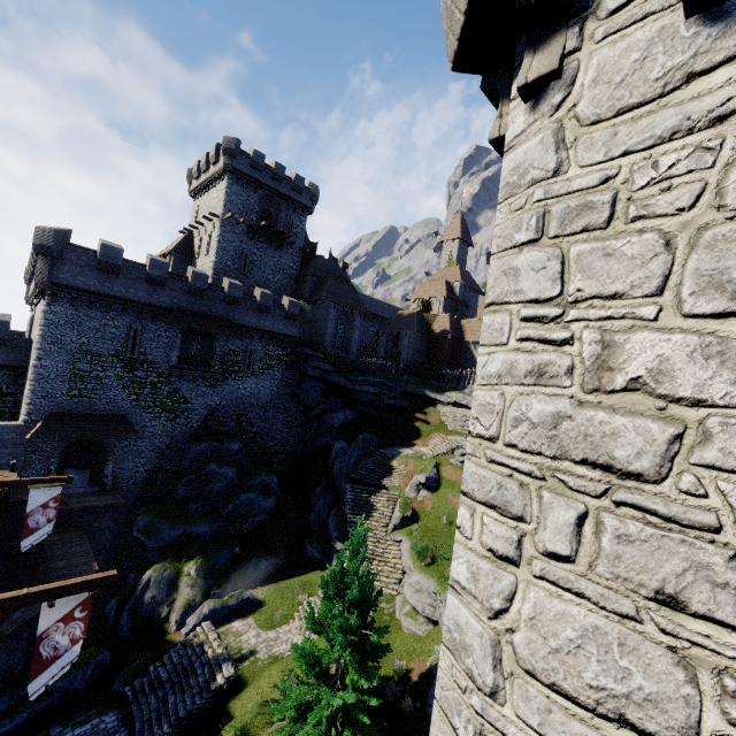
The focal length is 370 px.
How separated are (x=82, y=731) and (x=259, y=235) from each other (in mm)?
38122

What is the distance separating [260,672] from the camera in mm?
17219

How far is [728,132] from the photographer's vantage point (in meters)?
1.99

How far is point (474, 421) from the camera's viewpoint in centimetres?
299

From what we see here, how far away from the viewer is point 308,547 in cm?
2683

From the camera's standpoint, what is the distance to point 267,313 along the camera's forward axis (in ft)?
113

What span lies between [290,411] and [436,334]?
20.9 metres

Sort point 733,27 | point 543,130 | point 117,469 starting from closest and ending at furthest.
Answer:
point 733,27, point 543,130, point 117,469

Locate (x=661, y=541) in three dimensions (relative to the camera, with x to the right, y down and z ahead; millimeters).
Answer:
(1573, 926, 1970)

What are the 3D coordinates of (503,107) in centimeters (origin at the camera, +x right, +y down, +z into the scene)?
(125, -241, 340)

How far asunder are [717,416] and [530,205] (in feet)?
5.92

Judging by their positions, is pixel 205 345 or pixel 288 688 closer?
pixel 288 688

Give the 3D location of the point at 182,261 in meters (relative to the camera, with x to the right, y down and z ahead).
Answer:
(-20.47, -11.73, 40.56)

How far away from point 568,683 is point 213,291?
1310 inches

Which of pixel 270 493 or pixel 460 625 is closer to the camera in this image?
pixel 460 625

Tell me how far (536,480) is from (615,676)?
1.07m

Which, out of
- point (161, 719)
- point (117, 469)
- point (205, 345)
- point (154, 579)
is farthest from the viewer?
point (205, 345)

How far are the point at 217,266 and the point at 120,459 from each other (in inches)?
782

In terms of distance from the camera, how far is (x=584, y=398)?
2314 mm

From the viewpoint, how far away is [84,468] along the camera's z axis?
30.6m

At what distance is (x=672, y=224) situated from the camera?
6.94ft

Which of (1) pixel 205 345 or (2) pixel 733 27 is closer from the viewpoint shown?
(2) pixel 733 27

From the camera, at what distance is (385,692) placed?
14.0 metres
